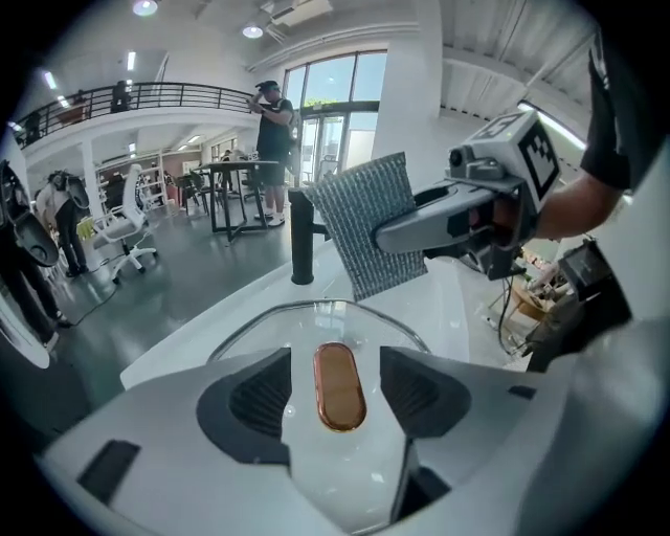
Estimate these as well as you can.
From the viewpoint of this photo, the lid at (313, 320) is 251 millimetres away.
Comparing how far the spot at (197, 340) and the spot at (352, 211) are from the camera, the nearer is the spot at (352, 211).
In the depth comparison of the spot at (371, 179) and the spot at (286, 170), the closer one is the spot at (371, 179).
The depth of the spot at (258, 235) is 1762 millimetres.
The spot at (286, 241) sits 1715 millimetres from the camera.
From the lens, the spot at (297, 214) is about 246 millimetres away.
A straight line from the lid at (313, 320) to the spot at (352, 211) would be 189 millimetres long.
